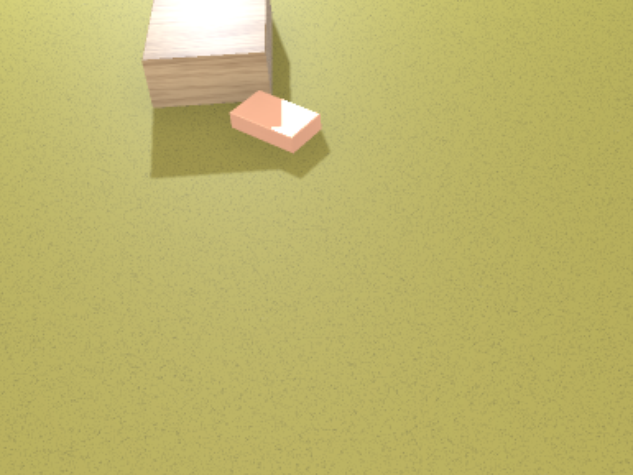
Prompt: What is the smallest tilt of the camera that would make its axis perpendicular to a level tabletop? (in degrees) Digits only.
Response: 46

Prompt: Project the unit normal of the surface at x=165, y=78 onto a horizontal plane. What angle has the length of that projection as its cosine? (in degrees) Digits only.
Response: 0

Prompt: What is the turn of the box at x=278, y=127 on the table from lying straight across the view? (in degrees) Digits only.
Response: 37

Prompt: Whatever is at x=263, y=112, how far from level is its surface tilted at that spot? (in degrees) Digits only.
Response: 0

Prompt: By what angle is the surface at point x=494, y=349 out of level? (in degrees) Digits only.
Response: 0

